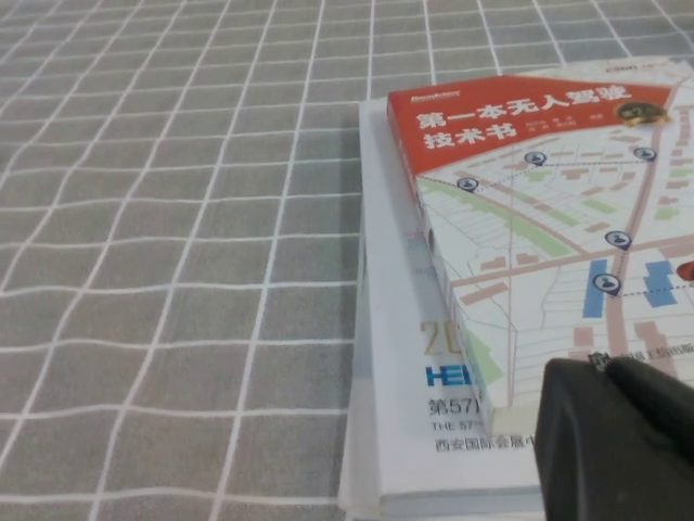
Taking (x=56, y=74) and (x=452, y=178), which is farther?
(x=56, y=74)

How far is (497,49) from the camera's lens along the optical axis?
52.2 centimetres

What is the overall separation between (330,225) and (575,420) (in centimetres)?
29.1

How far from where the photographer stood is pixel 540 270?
0.278 metres

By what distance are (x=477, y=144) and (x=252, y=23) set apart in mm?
350

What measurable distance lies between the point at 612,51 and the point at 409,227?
0.269m

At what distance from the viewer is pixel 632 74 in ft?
1.279

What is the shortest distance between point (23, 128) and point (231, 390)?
0.333m

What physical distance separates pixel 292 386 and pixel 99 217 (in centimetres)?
19.2

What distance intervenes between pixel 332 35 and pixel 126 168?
23.8cm

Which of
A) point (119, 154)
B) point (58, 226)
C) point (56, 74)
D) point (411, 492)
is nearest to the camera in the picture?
point (411, 492)

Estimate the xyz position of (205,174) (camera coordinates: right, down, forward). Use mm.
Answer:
(-88, -62, 430)

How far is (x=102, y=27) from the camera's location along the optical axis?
658mm

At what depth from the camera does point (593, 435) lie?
85 mm

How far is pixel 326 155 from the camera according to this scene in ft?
1.414

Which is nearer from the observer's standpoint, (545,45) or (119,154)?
(119,154)

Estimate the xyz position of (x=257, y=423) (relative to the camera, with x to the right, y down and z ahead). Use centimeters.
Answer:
(-3.5, 6.5, 27.7)

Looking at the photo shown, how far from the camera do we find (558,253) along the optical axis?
28.4cm

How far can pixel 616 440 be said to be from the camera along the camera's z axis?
8.4 centimetres

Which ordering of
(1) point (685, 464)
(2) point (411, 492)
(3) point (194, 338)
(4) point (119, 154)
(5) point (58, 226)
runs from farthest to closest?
(4) point (119, 154) → (5) point (58, 226) → (3) point (194, 338) → (2) point (411, 492) → (1) point (685, 464)

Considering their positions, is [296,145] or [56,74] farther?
[56,74]

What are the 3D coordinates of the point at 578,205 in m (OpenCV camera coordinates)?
(0.110, -0.029, 0.306)

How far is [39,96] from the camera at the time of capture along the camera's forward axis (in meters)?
0.551
